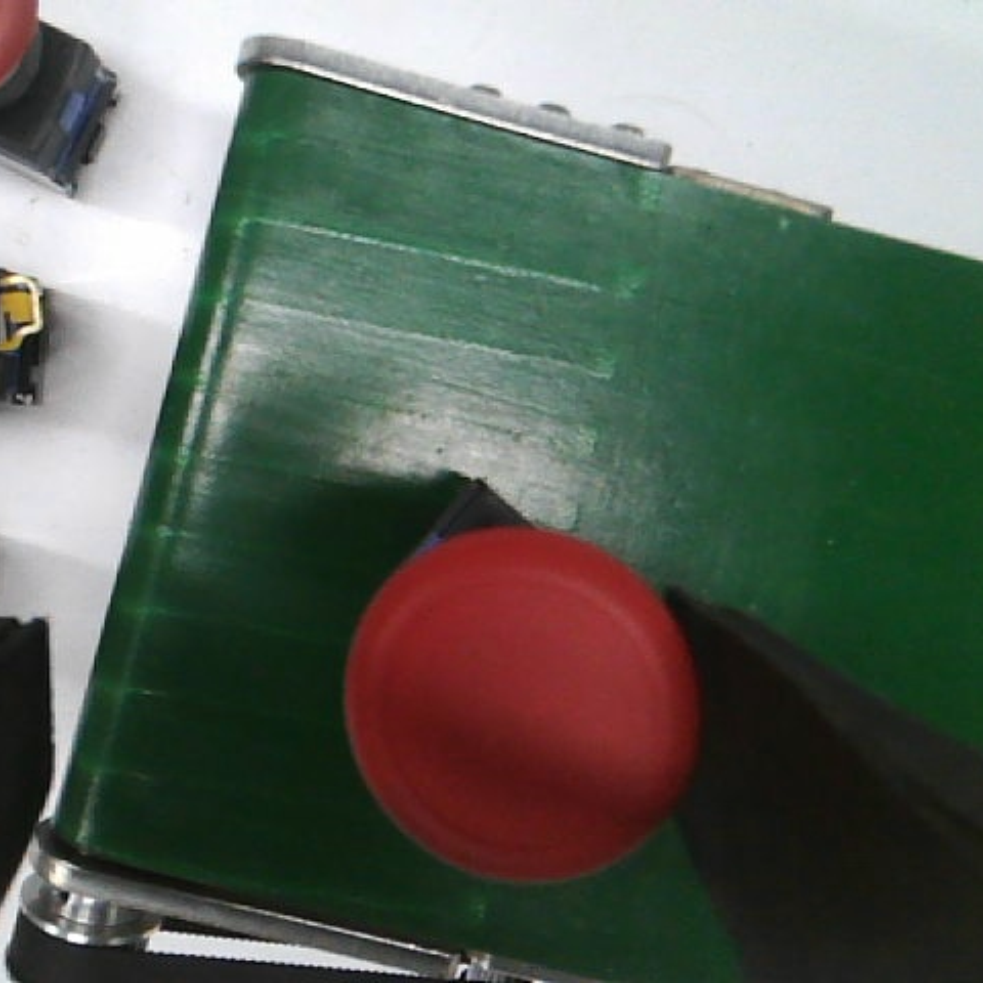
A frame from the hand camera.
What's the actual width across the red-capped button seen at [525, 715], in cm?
~3.7 cm
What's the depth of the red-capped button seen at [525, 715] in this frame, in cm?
~10.6 cm
